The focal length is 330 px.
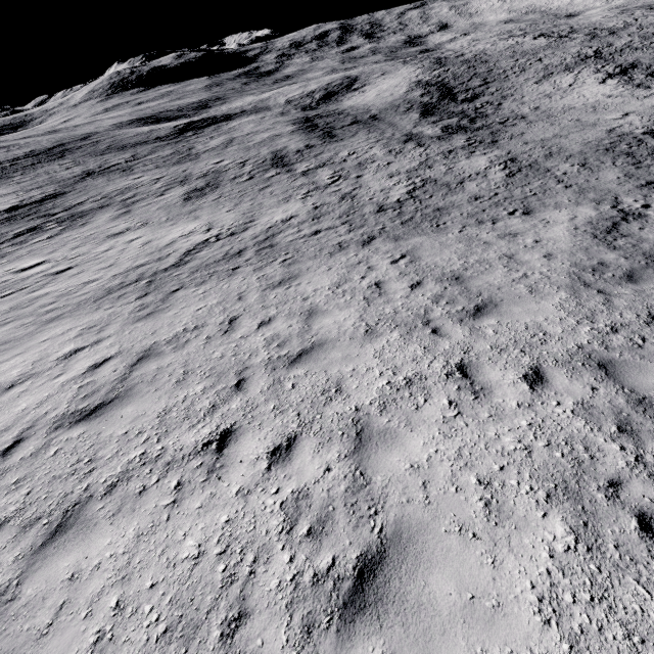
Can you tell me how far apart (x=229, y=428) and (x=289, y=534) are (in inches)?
83.6

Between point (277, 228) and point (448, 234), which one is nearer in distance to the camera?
point (448, 234)

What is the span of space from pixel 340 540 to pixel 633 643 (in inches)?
96.4

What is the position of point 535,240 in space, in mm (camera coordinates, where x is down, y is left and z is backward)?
(-2806, -6790, -10625)

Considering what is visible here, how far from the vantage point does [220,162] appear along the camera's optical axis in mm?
30906

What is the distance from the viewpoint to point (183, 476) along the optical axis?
15.2 ft

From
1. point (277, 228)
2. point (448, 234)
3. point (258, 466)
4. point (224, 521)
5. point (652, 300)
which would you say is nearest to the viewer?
point (224, 521)

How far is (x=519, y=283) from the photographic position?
8.22 m

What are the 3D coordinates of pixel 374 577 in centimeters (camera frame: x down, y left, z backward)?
(245, -46, -320)

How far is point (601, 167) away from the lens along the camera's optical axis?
1739 centimetres

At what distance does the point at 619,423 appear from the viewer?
169 inches

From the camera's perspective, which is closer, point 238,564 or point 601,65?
point 238,564

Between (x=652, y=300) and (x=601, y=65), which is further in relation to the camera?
(x=601, y=65)

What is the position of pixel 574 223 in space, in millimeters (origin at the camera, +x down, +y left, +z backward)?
(-3710, -8863, -11695)

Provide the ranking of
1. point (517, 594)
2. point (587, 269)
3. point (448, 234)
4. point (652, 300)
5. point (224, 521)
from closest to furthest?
point (517, 594) → point (224, 521) → point (652, 300) → point (587, 269) → point (448, 234)

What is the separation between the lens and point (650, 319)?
6.31 meters

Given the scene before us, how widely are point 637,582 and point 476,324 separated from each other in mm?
4659

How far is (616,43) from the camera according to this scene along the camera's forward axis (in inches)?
1697

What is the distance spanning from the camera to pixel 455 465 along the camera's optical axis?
4090 mm

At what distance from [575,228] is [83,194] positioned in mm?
36443

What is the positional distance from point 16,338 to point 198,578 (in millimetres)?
10812

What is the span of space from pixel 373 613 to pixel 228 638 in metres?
1.34

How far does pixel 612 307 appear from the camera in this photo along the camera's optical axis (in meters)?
6.84
